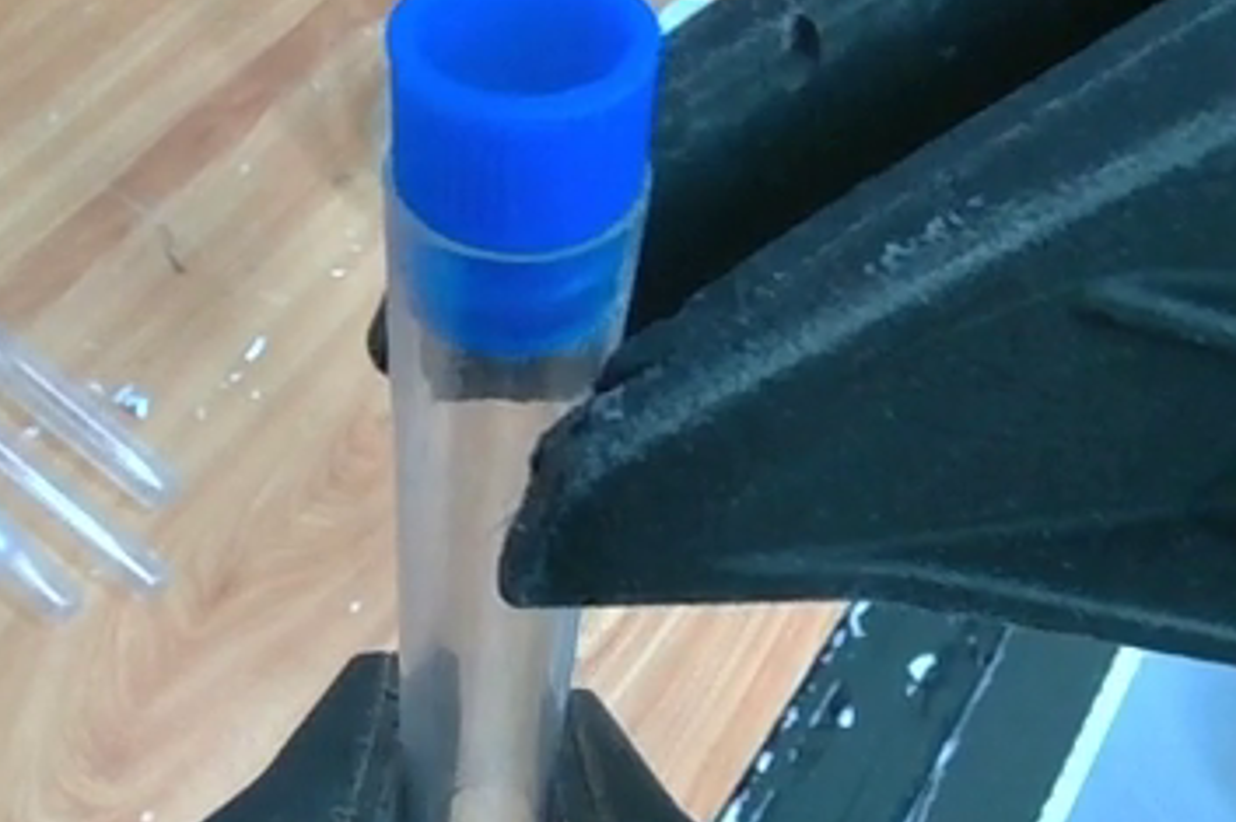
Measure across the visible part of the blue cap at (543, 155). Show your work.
True span ≈ 1.3 cm
Endpoints: (393, 155), (649, 155)
Apparent span = 649 − 393 = 256 px
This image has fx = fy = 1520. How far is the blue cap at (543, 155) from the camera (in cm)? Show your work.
Depth = focal length × true span ÷ apparent span = 1520 × 1.3 ÷ 256 = 7.7 cm
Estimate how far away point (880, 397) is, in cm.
8.6
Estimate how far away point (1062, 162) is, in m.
0.081
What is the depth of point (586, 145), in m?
0.072
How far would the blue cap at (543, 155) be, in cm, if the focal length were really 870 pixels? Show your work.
Depth = focal length × true span ÷ apparent span = 870 × 1.3 ÷ 256 = 4.4 cm
